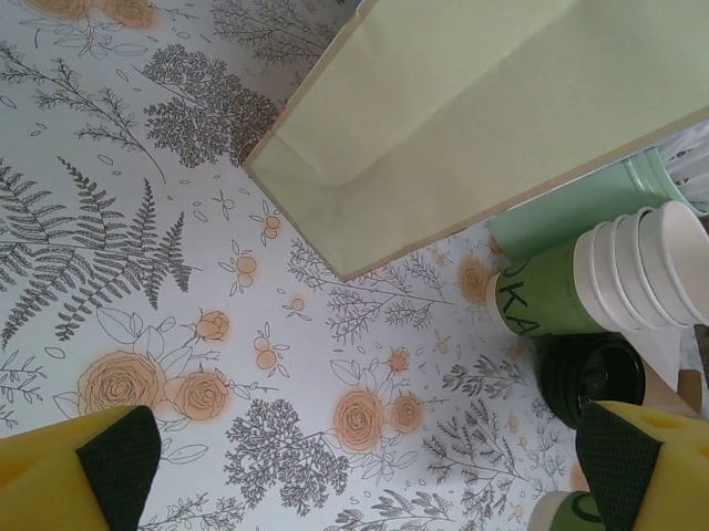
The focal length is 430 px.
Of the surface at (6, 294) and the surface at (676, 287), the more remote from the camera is the surface at (676, 287).
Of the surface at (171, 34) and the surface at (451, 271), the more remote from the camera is the surface at (451, 271).
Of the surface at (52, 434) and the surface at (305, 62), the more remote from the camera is the surface at (305, 62).
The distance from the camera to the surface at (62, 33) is 25.2 cm.
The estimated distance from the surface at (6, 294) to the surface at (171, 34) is 19.6 cm.
